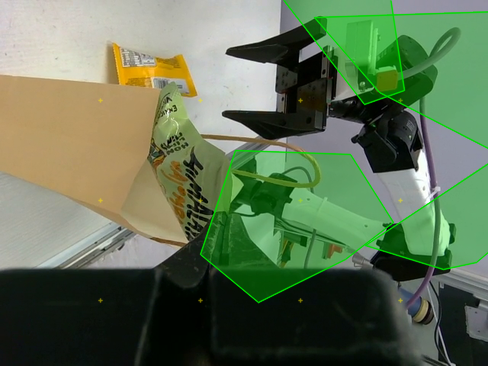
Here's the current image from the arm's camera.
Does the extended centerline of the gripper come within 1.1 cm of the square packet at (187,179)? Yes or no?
No.
